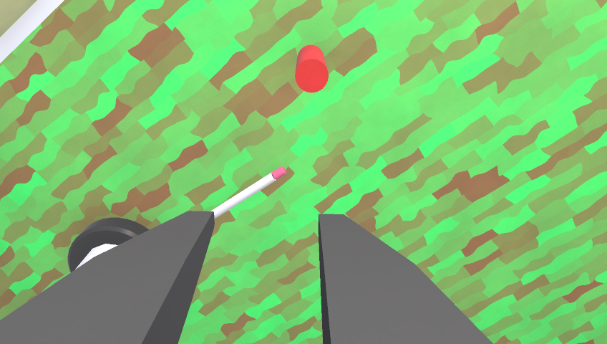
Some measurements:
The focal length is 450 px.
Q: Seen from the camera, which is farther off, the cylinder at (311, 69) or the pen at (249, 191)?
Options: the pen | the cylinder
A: the pen
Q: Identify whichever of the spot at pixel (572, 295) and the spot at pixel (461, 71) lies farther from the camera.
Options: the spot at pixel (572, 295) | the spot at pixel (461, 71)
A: the spot at pixel (572, 295)
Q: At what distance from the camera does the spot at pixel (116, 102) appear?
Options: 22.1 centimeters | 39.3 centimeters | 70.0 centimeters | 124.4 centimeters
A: 39.3 centimeters
